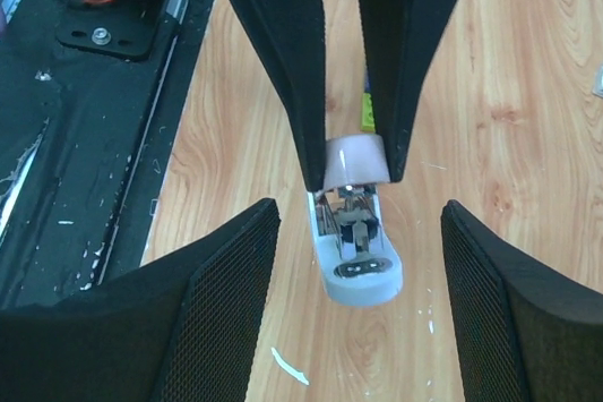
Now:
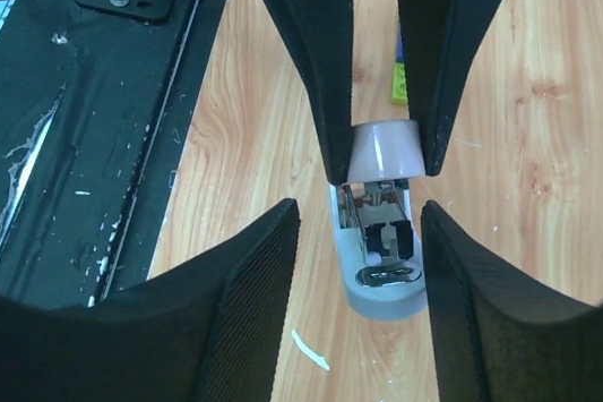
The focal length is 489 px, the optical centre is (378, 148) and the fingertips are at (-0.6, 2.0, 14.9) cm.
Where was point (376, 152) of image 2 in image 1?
[347, 160]
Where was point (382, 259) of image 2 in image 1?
[357, 255]
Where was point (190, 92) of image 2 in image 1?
[170, 124]
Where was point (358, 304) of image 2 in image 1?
[335, 292]
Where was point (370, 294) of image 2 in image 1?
[346, 284]
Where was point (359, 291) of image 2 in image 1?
[336, 282]
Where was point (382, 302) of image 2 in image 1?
[358, 290]
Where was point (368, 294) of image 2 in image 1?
[344, 284]
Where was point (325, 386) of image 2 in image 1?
[304, 401]
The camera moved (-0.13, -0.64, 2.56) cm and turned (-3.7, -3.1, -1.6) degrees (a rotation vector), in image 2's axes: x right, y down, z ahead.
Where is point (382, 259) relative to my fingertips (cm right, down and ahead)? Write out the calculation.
Match in image 1: (357, 255)
Lens distortion: small
Without the rotation = (357, 255) rotated by (3.7, 3.1, 1.6) degrees = (381, 222)
Disparity in y = 222 − 259 = -37 px
Pixels from centre = 222 − 148 = 74 px
Depth = (focal length × move down − pixels from centre × move ahead) / disparity = (489 × (-0.64) − 74 × 2.56) / (-37) = (-312.96 − 189.44) / (-37) = -502.4 / (-37) = 13.6 cm
Right of the camera = (x − centre x) × depth / focal length = (382 − 378) × 13.6 / 489 = 0.1 cm
Down from the camera = (y − centre y) × depth / focal length = (259 − 148) × 13.6 / 489 = 3.1 cm
Offset = (right, down, depth) − fingertips = (0.1, 3.1, 13.6) − (-0.6, 2.0, 14.9) = (0.7, 1.1, -1.3) cm
Between the fingers? yes
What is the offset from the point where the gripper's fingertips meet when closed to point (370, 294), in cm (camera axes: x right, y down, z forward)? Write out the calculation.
Match in image 1: (346, 284)
Lens distortion: small
Without the rotation = (346, 284) rotated by (3.7, 3.1, 1.6) degrees = (370, 250)
Disparity in y = 250 − 294 = -44 px
Pixels from centre = 250 − 148 = 102 px
Depth = (focal length × move down − pixels from centre × move ahead) / disparity = (489 × (-0.64) − 102 × 2.56) / (-44) = (-312.96 − 261.12) / (-44) = -574.08 / (-44) = 13.0 cm
Right of the camera = (x − centre x) × depth / focal length = (370 − 378) × 13.0 / 489 = -0.2 cm
Down from the camera = (y − centre y) × depth / focal length = (294 − 148) × 13.0 / 489 = 3.9 cm
Offset = (right, down, depth) − fingertips = (-0.2, 3.9, 13.0) − (-0.6, 2.0, 14.9) = (0.4, 1.9, -1.9) cm
Between the fingers? maybe
